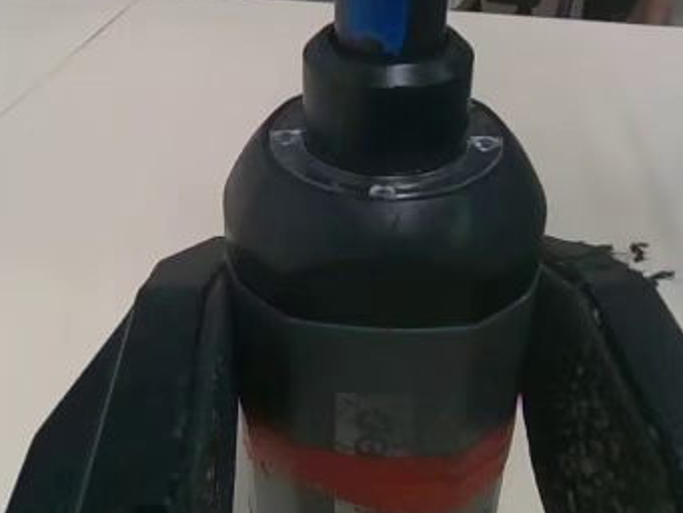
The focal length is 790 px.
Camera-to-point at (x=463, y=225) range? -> 0.071 meters.
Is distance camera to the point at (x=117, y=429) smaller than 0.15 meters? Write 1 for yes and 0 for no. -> 1
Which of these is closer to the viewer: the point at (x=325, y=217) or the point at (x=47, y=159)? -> The point at (x=325, y=217).
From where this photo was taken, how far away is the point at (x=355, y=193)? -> 0.071 meters.
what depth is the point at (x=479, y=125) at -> 0.080 meters.
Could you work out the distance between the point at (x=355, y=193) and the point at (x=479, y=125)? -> 0.017 meters.
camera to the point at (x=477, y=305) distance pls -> 0.074 meters.
